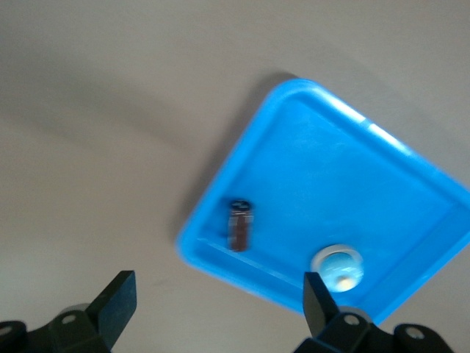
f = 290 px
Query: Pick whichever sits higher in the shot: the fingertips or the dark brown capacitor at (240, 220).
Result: the dark brown capacitor at (240, 220)
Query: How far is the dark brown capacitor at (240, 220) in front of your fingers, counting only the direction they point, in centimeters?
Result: 17.6 cm
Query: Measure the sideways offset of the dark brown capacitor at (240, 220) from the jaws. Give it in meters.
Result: 0.014 m to the right
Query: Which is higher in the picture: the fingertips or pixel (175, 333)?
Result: the fingertips
